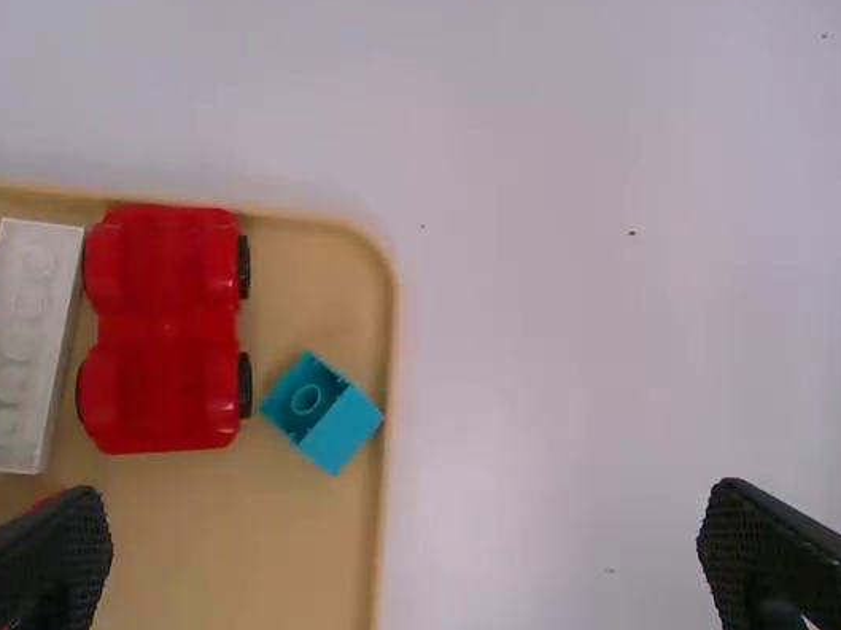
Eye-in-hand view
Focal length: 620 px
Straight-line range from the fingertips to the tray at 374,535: 182 millimeters.
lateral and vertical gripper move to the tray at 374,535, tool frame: 13 millimeters left, 136 millimeters down.
